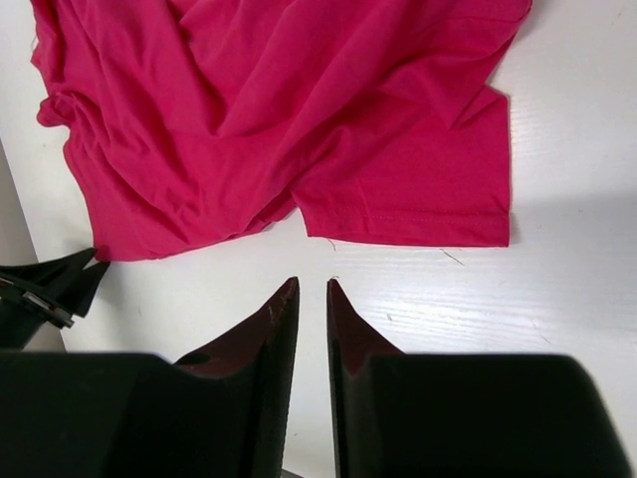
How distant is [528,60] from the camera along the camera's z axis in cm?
21.3

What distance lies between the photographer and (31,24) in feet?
1.637

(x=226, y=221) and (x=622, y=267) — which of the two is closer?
(x=622, y=267)

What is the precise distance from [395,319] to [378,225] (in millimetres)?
75

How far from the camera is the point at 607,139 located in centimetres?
20.2

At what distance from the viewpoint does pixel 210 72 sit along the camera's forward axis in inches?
12.84

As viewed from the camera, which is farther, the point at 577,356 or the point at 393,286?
the point at 393,286

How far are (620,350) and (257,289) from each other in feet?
0.941

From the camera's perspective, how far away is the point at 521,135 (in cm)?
22.5

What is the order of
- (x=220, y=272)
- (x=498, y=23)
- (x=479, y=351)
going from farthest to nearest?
(x=220, y=272) → (x=479, y=351) → (x=498, y=23)

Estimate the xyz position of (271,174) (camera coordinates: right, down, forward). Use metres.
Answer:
(-0.041, -0.044, 0.282)

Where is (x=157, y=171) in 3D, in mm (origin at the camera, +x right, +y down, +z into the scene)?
(-179, -68, 411)

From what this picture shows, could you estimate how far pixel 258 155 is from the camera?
329 millimetres

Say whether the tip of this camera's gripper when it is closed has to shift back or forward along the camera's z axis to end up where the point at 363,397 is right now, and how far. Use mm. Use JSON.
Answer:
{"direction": "back", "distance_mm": 112}

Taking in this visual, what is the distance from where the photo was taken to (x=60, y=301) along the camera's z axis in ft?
1.598

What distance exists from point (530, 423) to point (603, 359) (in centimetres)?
25.4

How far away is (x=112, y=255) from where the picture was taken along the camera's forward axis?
1.695 ft

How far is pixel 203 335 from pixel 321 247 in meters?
0.218

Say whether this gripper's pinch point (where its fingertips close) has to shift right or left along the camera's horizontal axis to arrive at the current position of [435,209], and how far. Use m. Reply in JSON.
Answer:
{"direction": "right", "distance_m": 0.078}

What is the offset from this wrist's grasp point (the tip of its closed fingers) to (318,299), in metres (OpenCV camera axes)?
(-0.002, 0.036, 0.193)

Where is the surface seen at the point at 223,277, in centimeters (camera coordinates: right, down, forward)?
(-10.8, 4.3, 40.7)

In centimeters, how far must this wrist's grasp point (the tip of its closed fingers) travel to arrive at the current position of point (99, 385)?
11.8

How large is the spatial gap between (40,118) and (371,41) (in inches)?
19.49

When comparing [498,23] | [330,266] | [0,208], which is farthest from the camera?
[0,208]

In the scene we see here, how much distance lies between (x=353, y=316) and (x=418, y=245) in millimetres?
179

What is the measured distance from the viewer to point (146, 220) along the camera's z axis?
16.53 inches

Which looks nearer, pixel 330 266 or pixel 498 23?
pixel 498 23
